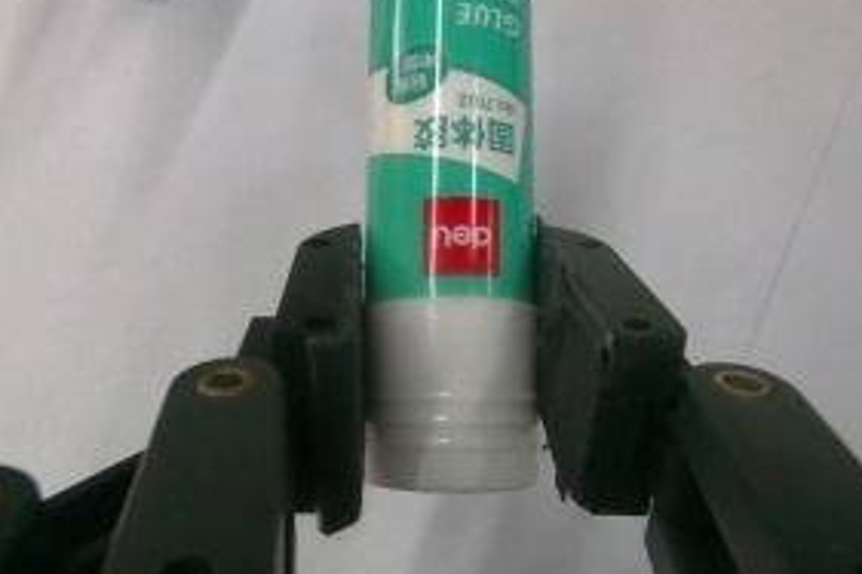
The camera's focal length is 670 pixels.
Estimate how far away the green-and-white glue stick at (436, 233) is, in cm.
8.7
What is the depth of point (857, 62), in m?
0.157
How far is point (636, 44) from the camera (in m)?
0.169
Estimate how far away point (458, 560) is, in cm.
15.6
